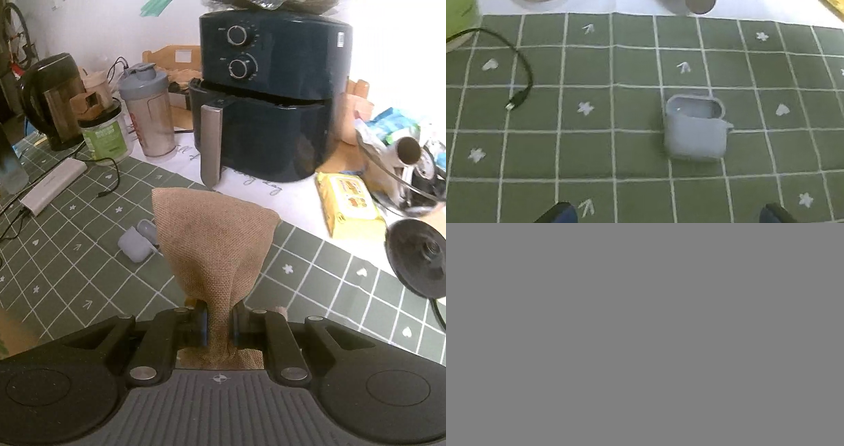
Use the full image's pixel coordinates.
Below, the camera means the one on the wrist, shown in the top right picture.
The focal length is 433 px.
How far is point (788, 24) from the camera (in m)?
0.500
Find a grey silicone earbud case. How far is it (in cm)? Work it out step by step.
Location: (694, 130)
Opposite edges: (664, 127), (731, 127)
Span in pixels = 731 - 664 = 67 px
Real span: about 6.0 cm
Depth = focal length * real span / span in pixels = 433 * 6.0 / 67 = 38.8 cm
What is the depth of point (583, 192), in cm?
35.0
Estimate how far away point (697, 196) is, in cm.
36.4
